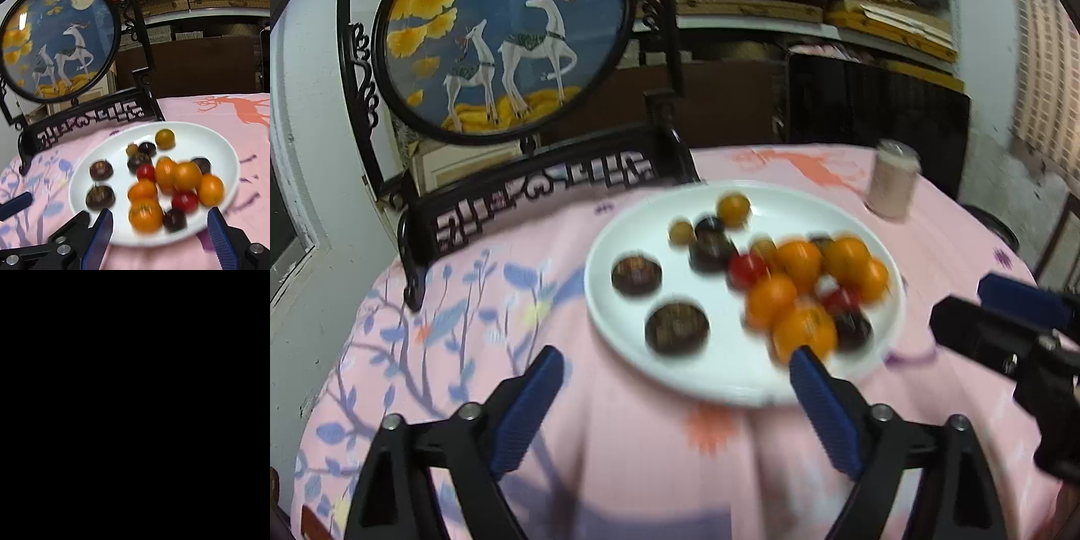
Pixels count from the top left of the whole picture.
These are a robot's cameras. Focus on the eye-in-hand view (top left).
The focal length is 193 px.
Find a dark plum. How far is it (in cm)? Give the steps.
Position in the image: (174, 219)
Opposite edges: (163, 223), (185, 216)
Size in pixels = √((185 − 163)² + (223 − 216)²) = 23 px
Physical size ≈ 2.6 cm
Distance = focal length × physical size / size in pixels = 193 × 2.6 / 23 = 21.8 cm
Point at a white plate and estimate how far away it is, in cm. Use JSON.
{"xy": [120, 230], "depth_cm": 22.9}
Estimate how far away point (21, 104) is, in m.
1.08
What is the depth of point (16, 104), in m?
1.06
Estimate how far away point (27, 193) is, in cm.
18.7
